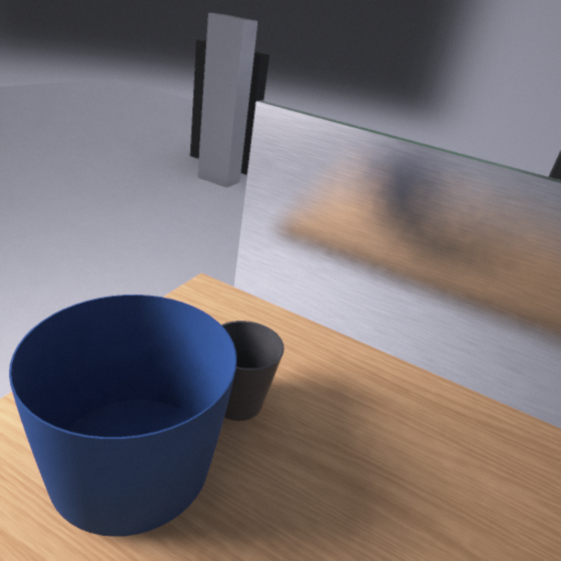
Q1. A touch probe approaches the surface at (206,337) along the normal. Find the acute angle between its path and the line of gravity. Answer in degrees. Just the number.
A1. 86

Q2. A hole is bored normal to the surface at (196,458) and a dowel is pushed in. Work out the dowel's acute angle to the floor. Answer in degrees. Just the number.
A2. 6

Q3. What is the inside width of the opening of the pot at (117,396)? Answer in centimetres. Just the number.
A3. 18.9

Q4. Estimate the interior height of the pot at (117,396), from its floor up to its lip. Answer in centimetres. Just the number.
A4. 14.1

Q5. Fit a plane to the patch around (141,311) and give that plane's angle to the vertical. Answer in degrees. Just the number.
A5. 4

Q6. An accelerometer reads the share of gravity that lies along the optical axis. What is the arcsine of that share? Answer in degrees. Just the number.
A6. 30

